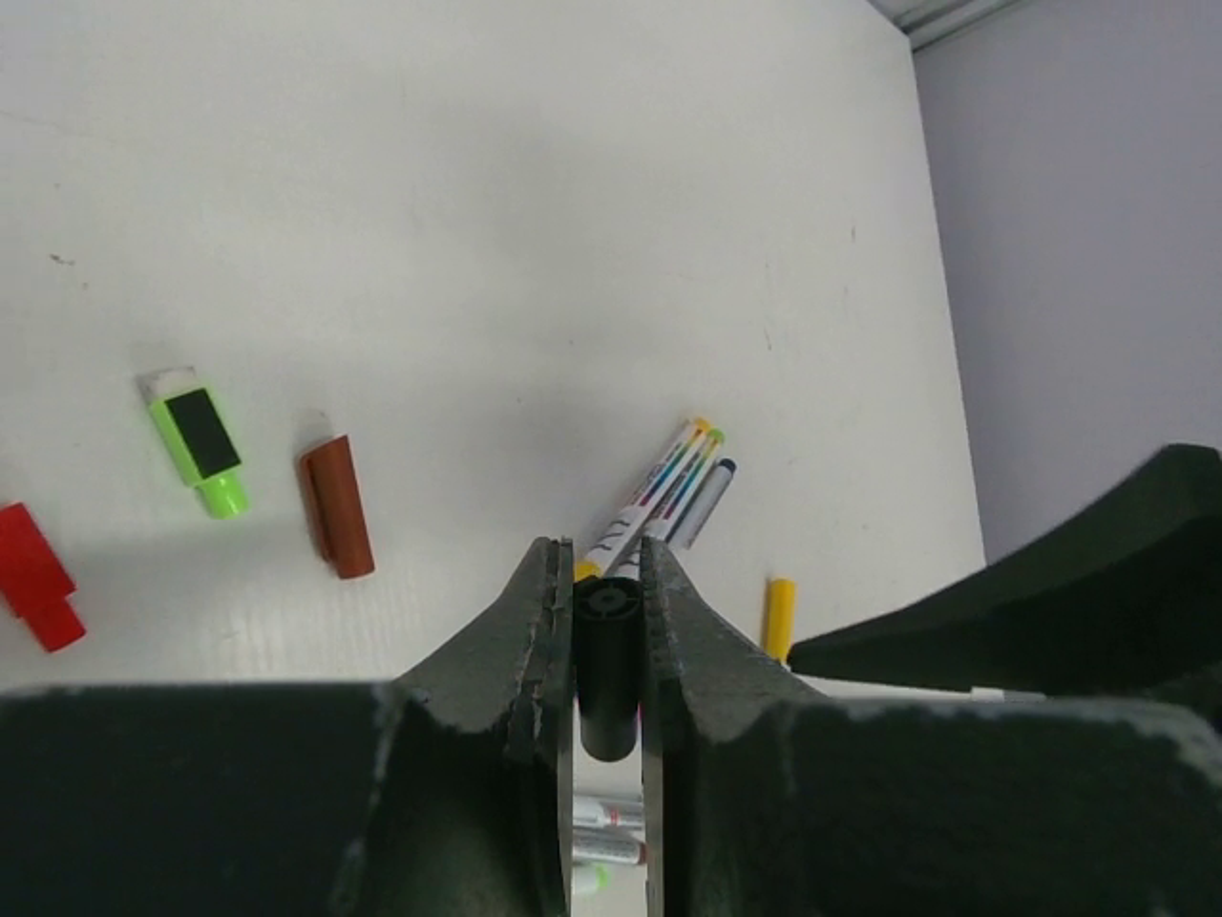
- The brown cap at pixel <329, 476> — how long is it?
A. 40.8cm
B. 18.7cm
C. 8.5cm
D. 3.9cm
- D
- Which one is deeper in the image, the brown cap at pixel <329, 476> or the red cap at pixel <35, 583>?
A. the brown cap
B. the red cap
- A
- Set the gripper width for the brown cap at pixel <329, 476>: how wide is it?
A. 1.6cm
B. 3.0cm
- A
